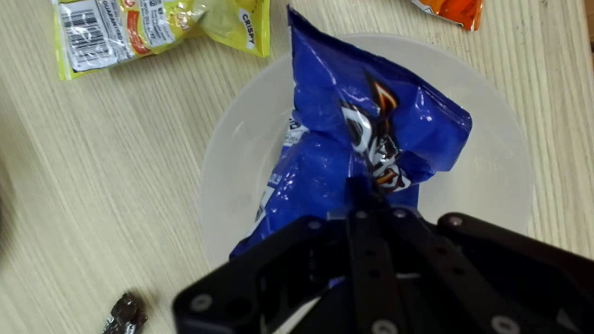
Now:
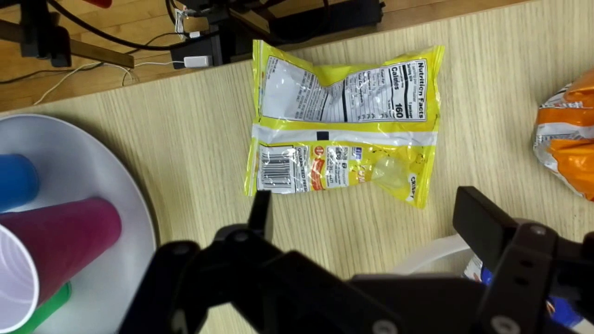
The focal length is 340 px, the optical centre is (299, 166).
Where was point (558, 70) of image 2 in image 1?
out of view
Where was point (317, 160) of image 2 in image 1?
[130, 13]
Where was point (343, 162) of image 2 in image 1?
[159, 7]
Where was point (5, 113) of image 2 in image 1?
out of view
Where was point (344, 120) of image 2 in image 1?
out of view
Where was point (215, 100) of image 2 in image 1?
out of view
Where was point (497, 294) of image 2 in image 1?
on the gripper
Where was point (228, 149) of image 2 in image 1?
[42, 38]
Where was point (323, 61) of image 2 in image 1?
out of view
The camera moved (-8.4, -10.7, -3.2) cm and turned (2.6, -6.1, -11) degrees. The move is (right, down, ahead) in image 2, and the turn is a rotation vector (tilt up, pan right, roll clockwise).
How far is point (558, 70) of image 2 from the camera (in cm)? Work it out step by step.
Match in image 1: out of view, so can't triangulate
Depth ~ 26.7 cm
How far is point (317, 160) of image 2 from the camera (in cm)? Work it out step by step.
Match in image 1: (130, 13)
Lens distortion: small
Corrected for the turn = (130, 13) rotated by (-2.6, 6.1, 11) degrees = (204, 13)
Parallax in y = 13 - 160 = -147 px
Pixels from centre = 13 - 166 = -153 px
Depth = (focal length * move down - pixels from centre * move ahead) / parallax = (340 * (-10.7) - (-153) * (-3.2)) / (-147) = (-3638 - 489.6) / (-147) = -4127.6 / (-147) = 28.1 cm
